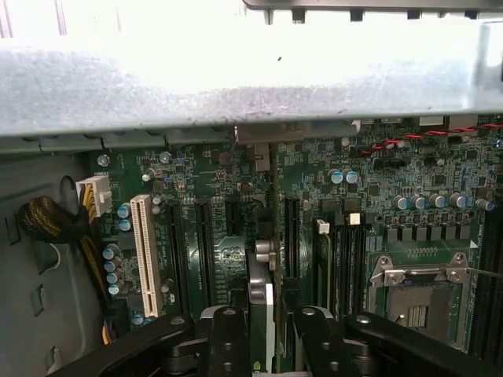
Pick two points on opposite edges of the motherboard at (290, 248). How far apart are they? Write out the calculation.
True size: about 27.4 cm
Opposite edges: (104, 269), (484, 228)
Apparent size = sqrt((484 - 104)^2 + (269 - 228)^2) = 382 px
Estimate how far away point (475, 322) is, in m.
0.237
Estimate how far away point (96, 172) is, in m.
0.209
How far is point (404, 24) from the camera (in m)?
0.055
